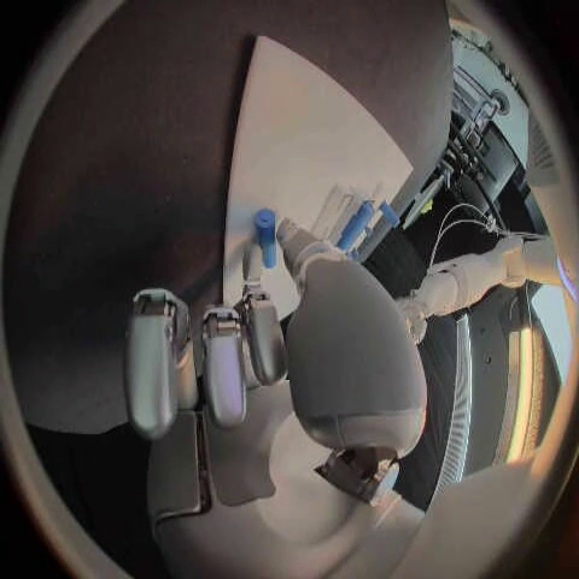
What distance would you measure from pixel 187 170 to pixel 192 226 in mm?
30

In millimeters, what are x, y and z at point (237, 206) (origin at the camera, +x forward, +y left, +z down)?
(96, 31, -42)

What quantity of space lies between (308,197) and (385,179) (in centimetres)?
16.9

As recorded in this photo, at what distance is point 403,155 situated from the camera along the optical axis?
0.600ft

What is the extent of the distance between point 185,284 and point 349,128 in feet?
0.543

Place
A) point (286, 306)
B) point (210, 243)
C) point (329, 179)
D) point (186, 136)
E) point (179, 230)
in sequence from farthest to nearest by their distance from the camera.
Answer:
1. point (286, 306)
2. point (329, 179)
3. point (210, 243)
4. point (179, 230)
5. point (186, 136)

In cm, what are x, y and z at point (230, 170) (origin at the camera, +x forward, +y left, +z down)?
(7.7, 3.0, -5.2)

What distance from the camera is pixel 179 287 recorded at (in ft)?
0.368

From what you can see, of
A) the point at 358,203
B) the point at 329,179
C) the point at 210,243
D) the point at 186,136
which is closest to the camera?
the point at 186,136

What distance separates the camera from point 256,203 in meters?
0.104

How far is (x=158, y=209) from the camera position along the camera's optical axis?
0.065m

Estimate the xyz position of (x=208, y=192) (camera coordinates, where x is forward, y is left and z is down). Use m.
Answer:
(0.080, 0.044, -0.044)

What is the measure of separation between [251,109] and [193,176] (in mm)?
39

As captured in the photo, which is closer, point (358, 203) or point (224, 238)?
point (224, 238)

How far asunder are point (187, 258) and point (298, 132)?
0.100 metres

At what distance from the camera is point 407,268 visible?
5.786 ft

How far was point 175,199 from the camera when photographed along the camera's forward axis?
69 mm

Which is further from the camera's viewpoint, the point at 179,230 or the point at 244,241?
the point at 244,241

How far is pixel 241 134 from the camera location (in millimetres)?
65

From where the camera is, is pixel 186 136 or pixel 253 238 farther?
pixel 253 238

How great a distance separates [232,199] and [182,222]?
0.032 m

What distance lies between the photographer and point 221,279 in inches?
5.65

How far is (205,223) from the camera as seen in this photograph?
0.305 ft
